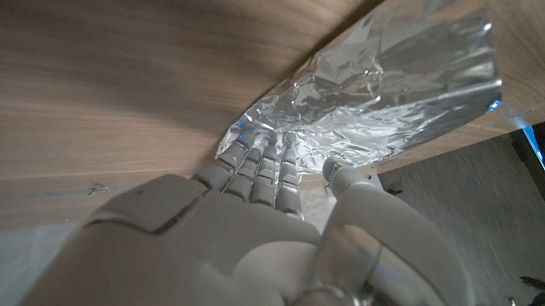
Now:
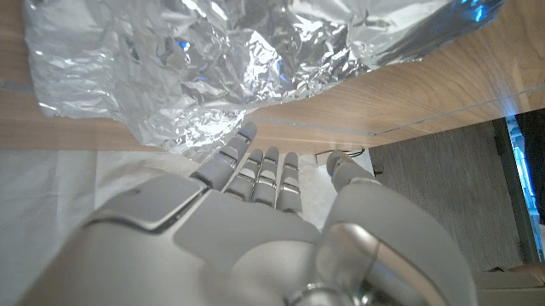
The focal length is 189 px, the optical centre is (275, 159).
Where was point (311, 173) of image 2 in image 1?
[322, 205]
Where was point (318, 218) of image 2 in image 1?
hidden
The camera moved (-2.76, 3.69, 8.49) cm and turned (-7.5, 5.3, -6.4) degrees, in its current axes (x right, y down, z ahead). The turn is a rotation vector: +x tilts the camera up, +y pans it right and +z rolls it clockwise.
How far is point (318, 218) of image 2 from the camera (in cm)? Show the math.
Same point in image 1: hidden, so can't triangulate
Depth ≈ 62.6 cm
